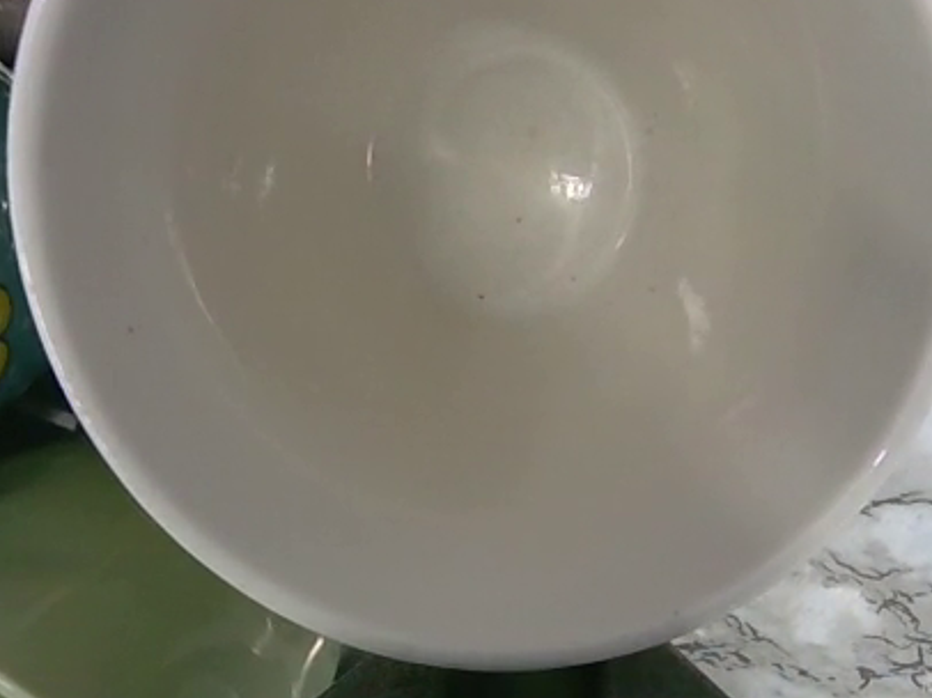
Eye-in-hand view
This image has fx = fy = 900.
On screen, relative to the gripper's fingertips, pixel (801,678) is lower.
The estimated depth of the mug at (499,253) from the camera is 12.0 cm.
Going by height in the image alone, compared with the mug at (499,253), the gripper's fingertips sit lower.
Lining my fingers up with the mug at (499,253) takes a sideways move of 0.6 cm to the left.
